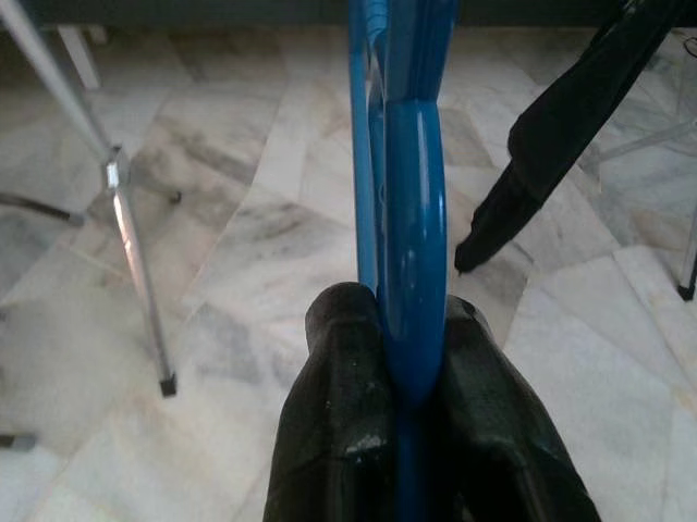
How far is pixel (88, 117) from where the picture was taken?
Around 54.5 centimeters.
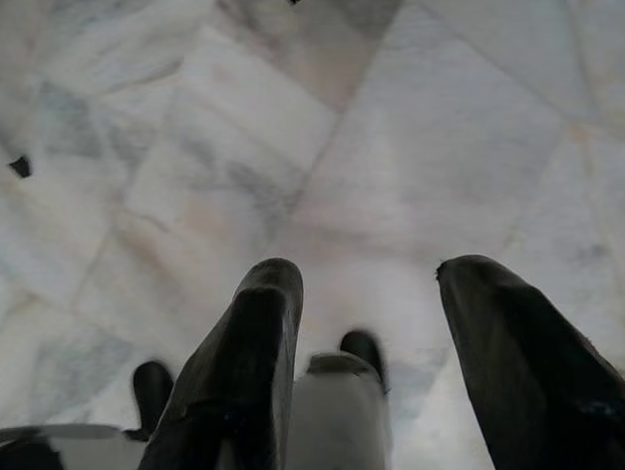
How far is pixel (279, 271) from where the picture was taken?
Around 9.2 centimeters.
